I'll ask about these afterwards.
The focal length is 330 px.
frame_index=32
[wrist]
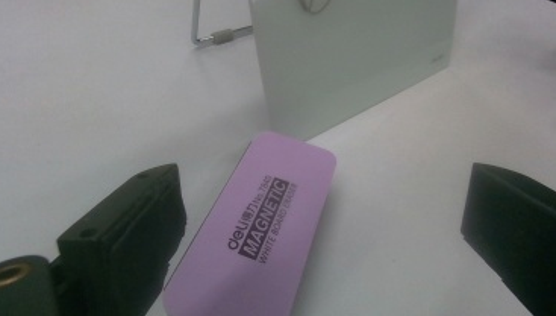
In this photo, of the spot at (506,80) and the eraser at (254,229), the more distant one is the spot at (506,80).
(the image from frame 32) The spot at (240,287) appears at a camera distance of 13 cm.
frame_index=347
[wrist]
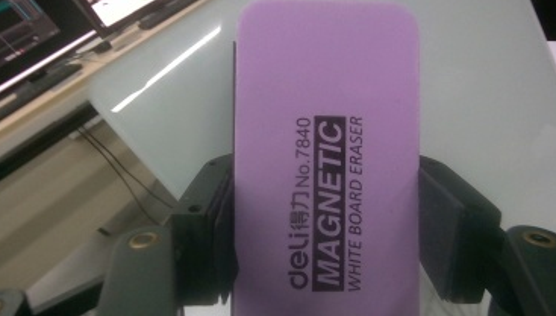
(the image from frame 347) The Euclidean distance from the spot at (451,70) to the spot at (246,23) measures 12 cm.
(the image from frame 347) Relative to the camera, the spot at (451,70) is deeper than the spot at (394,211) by 8 cm.
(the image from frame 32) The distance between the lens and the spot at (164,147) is 22 cm.
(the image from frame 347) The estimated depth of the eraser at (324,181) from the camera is 8 cm.
